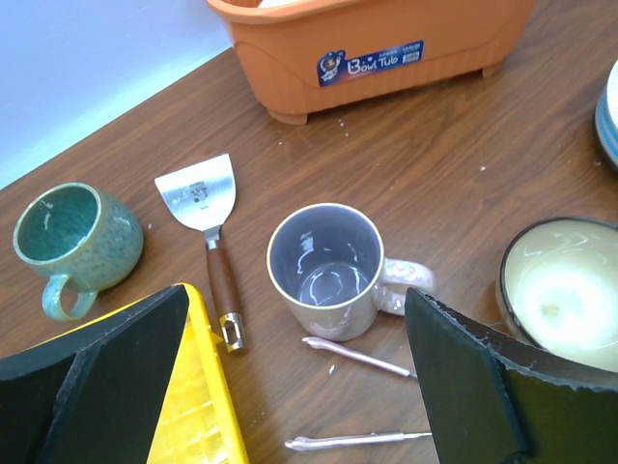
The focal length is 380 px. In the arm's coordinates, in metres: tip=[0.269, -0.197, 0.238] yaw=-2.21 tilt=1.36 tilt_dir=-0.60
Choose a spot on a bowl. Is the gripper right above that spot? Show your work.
Bowl: at (556, 287)
Where the gripper would land: (345, 381)
Error right in the picture ~ 0.200 m
Error up in the picture ~ 0.074 m
Picture right, in the arm's axes = (cos(yaw), sin(yaw)) = (cos(-2.21), sin(-2.21)) = (-0.597, -0.803)
Picture up, in the arm's axes = (-sin(yaw), cos(yaw)) = (0.803, -0.597)
Move = error right * picture right + error up * picture up = 0.200 * (-0.597, -0.803) + 0.074 * (0.803, -0.597) = (-0.060, -0.205) m
Target = tip + move = (0.269, -0.197) + (-0.060, -0.205) = (0.209, -0.402) m
Length of the move = sqrt((-0.060)**2 + (-0.205)**2) = 0.214 m
Lined up (within 0.02 m)? 0.214 >= 0.02, so no
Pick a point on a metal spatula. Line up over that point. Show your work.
Metal spatula: at (198, 192)
Where the gripper would land: (345, 381)
Error right in the picture ~ -0.159 m
Error up in the picture ~ 0.207 m
Picture right, in the arm's axes = (cos(yaw), sin(yaw)) = (cos(-2.21), sin(-2.21)) = (-0.597, -0.803)
Picture up, in the arm's axes = (-sin(yaw), cos(yaw)) = (0.803, -0.597)
Move = error right * picture right + error up * picture up = -0.159 * (-0.597, -0.803) + 0.207 * (0.803, -0.597) = (0.261, 0.004) m
Target = tip + move = (0.269, -0.197) + (0.261, 0.004) = (0.530, -0.193) m
Length of the move = sqrt(0.261**2 + 0.004**2) = 0.261 m
Lined up already (within 0.02 m)? 0.261 >= 0.02, so no
